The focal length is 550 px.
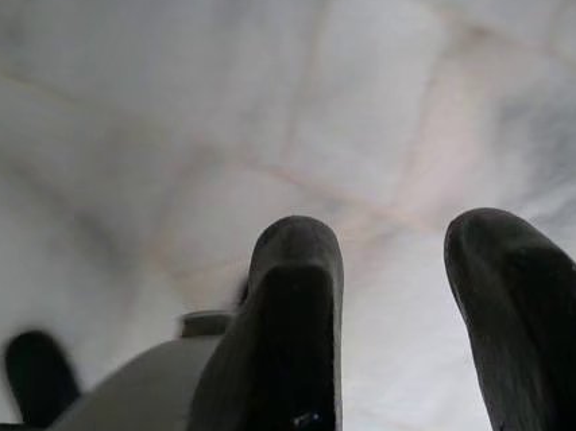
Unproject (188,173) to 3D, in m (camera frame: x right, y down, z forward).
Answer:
(-0.113, -0.048, 0.637)

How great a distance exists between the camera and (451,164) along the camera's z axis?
0.62m

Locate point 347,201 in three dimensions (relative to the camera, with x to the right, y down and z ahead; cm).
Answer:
(6.9, -1.6, 62.9)

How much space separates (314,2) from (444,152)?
0.23m

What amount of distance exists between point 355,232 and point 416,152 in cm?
11.6

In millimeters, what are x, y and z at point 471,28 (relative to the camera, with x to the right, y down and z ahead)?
(211, -215, 612)

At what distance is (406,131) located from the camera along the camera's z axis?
62.3cm

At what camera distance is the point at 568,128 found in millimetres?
622

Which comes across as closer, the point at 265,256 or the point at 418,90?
the point at 265,256

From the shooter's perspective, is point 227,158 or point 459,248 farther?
point 227,158

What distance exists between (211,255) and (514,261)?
57.5cm

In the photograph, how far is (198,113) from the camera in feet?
2.07

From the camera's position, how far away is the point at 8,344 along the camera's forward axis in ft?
2.11

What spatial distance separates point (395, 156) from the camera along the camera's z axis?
625mm

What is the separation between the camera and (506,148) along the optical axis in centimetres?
62.0

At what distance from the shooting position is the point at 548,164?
2.043 ft

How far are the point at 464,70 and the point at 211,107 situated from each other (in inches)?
11.60

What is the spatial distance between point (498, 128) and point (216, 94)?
1.076ft

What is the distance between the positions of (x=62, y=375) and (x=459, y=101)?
548 millimetres

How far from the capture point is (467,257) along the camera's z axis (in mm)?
88

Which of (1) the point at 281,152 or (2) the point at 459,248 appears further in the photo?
(1) the point at 281,152
